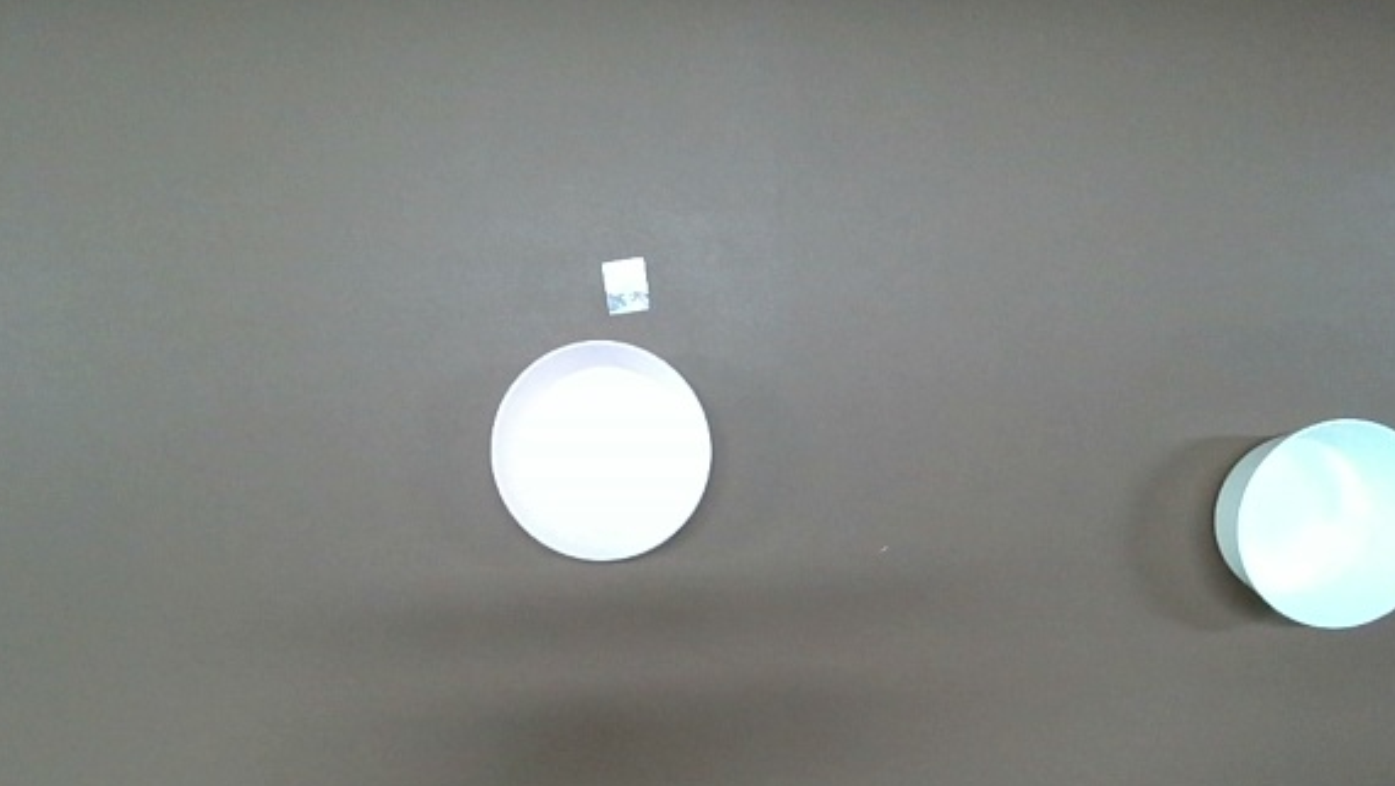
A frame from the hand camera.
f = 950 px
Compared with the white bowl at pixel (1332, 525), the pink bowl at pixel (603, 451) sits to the left in the photo.
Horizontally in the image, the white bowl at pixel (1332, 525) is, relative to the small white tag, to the right.
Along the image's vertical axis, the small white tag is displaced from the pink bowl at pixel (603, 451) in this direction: up.
